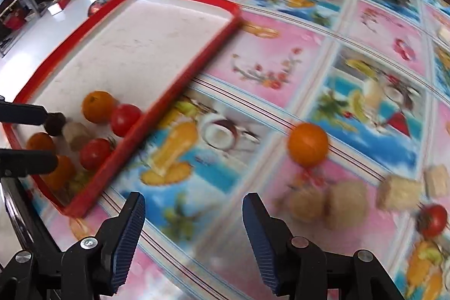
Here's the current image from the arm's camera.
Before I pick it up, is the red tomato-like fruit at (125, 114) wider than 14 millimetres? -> Yes
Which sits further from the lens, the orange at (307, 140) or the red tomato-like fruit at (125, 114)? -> red tomato-like fruit
